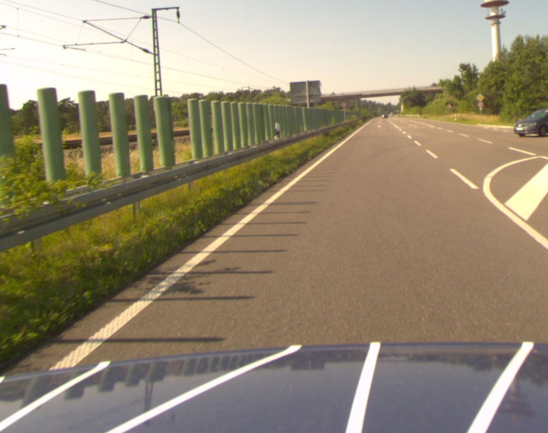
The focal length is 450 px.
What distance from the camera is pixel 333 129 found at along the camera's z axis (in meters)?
30.7

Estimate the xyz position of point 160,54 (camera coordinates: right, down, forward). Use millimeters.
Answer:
(-6518, -9484, 27268)

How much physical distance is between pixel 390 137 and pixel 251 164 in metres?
16.5

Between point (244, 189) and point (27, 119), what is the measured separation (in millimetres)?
5252

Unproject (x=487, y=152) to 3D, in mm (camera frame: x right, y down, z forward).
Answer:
(8028, -2242, 15718)

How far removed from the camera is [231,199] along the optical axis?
897 centimetres

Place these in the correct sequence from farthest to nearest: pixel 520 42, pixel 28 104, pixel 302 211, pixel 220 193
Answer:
pixel 520 42
pixel 220 193
pixel 302 211
pixel 28 104

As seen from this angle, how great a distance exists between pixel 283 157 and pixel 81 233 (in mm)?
11033

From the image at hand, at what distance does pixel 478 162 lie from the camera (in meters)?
12.7

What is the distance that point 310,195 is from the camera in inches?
373

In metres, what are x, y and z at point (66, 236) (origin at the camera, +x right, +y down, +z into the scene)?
(-2.07, 0.14, 5.48)

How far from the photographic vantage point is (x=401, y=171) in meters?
11.8

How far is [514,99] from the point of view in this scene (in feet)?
129

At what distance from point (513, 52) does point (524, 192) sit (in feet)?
218

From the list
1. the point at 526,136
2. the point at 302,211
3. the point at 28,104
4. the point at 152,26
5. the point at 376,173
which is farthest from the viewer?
the point at 152,26

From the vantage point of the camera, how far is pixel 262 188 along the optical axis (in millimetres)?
10153

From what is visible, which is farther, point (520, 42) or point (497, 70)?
point (520, 42)

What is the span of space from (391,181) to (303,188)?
2041 millimetres

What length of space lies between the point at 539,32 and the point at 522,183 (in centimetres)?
5695

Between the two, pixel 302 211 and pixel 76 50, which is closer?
pixel 302 211

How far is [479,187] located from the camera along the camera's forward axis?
8.90 meters

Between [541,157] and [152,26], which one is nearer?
[541,157]

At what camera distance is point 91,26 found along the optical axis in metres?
27.6
